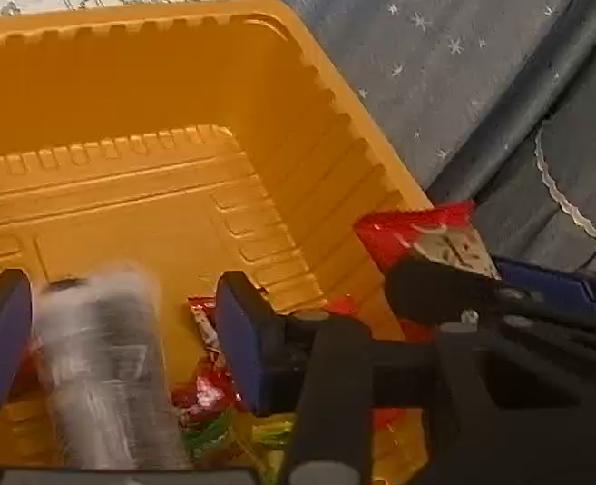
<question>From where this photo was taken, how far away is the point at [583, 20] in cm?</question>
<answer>About 108 centimetres.</answer>
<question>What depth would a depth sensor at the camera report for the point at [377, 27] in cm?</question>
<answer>About 117 centimetres.</answer>
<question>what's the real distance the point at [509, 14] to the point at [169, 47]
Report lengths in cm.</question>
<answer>About 95 centimetres.</answer>
